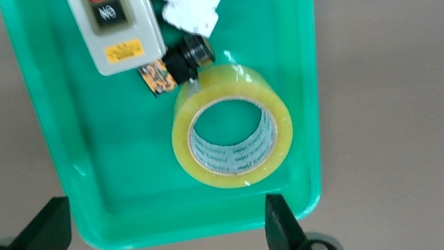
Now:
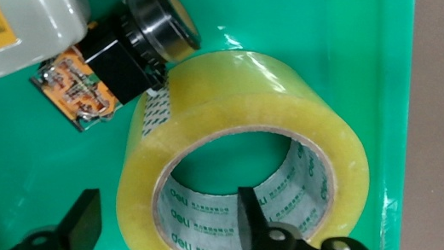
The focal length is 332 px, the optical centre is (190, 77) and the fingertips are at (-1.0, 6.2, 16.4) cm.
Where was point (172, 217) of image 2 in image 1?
[196, 147]
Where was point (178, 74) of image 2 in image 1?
[204, 73]
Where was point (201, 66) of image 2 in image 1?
[215, 69]
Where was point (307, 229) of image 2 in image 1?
[264, 155]
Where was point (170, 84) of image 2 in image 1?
[200, 77]
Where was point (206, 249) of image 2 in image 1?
[212, 164]
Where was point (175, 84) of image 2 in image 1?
[202, 77]
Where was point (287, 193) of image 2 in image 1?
[257, 142]
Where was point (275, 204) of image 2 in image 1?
[250, 148]
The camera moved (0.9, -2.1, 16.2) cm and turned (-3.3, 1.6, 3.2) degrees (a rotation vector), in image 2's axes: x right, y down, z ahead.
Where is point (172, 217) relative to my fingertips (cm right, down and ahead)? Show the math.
In image 1: (196, 147)
Lens distortion: small
With the camera's turn undone = (196, 147) rotated by (3.3, -1.6, -3.2) degrees = (190, 127)
Disparity in y = 127 − 217 = -90 px
Pixels from centre = 127 − 77 = 50 px
Depth = (focal length × move down − pixels from centre × move ahead) / disparity = (332 × (-2.1) − 50 × 16.2) / (-90) = (-697.2 − 810) / (-90) = -1507.2 / (-90) = 16.7 cm
Right of the camera = (x − centre x) × depth / focal length = (172 − 190) × 16.7 / 332 = -0.9 cm
Down from the camera = (y − centre y) × depth / focal length = (217 − 77) × 16.7 / 332 = 7.0 cm
Offset = (right, down, depth) − fingertips = (-0.9, 7.0, 16.7) − (-1.0, 6.2, 16.4) = (0.1, 0.8, 0.3) cm
Between the fingers? yes
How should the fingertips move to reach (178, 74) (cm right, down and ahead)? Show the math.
In image 1: (204, 73)
Lens distortion: small
With the camera's turn undone = (204, 73) rotated by (3.3, -1.6, -3.2) degrees = (194, 53)
Disparity in y = 53 − 74 = -21 px
Pixels from centre = 53 − 77 = -24 px
Depth = (focal length × move down − pixels from centre × move ahead) / disparity = (332 × (-2.1) − (-24) × 16.2) / (-21) = (-697.2 − (-388.8)) / (-21) = -308.4 / (-21) = 14.7 cm
Right of the camera = (x − centre x) × depth / focal length = (178 − 190) × 14.7 / 332 = -0.5 cm
Down from the camera = (y − centre y) × depth / focal length = (74 − 77) × 14.7 / 332 = -0.1 cm
Offset = (right, down, depth) − fingertips = (-0.5, -0.1, 14.7) − (-1.0, 6.2, 16.4) = (0.5, -6.3, -1.7) cm
Between the fingers? no
